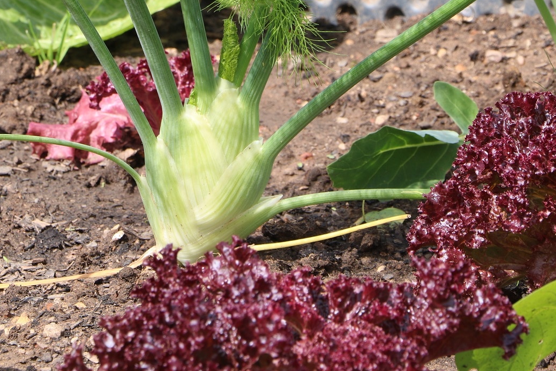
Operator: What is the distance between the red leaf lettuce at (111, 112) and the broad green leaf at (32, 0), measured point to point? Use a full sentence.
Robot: Measured in 3D, the distance from the red leaf lettuce at (111, 112) to the broad green leaf at (32, 0) is 225 mm.
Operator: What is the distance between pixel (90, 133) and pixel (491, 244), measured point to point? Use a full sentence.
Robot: Measured in 3D, the distance from pixel (90, 133) to pixel (491, 244) is 347 mm.
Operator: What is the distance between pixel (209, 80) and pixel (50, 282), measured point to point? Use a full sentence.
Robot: Measured in 3D, the distance from pixel (209, 80) to pixel (50, 282) is 162 mm.
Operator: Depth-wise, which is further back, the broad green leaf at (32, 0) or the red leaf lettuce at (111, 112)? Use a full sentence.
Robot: Comparing the broad green leaf at (32, 0) with the red leaf lettuce at (111, 112), the object at greater depth is the broad green leaf.
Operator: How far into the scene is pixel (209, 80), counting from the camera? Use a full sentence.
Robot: From where the picture was taken, pixel (209, 80) is about 723 mm away.
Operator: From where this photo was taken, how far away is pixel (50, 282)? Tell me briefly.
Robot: The depth of pixel (50, 282) is 723 mm.
